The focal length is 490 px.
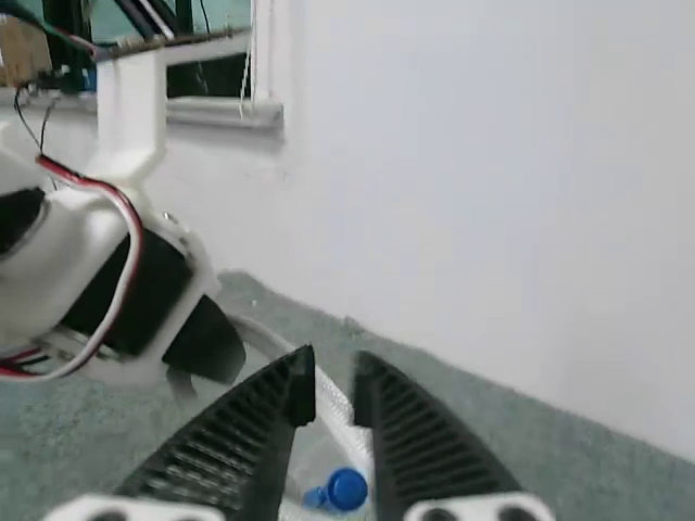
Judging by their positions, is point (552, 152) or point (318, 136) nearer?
point (552, 152)

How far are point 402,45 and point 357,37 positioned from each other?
0.062 m

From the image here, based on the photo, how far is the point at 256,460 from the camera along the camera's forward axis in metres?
0.088

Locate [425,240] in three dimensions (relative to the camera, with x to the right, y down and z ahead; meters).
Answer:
(0.078, -0.024, 0.557)

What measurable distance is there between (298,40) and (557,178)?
14.45 inches

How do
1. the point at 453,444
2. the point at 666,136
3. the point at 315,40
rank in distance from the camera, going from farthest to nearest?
the point at 315,40
the point at 666,136
the point at 453,444

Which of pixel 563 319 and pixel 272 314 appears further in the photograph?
pixel 272 314

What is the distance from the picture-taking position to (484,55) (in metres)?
0.469

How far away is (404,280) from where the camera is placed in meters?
0.580

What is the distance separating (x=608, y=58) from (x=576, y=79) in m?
0.029

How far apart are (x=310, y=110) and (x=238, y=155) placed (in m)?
0.169

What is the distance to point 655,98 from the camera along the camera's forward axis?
0.381m

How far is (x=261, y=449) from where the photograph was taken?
0.091 metres

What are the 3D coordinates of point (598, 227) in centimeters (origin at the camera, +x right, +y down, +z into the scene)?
(20.9, -2.9, 42.5)

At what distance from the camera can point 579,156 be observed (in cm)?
42.8

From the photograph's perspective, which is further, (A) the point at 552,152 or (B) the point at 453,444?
(A) the point at 552,152

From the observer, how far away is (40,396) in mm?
439

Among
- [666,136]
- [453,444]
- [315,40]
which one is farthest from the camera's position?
[315,40]

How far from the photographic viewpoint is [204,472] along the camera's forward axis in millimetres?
84

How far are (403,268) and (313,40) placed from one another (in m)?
0.300

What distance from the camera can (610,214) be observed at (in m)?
0.416

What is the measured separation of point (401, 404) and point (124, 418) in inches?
15.41

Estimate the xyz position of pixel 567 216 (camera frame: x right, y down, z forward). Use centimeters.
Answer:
(18.9, -4.1, 44.3)
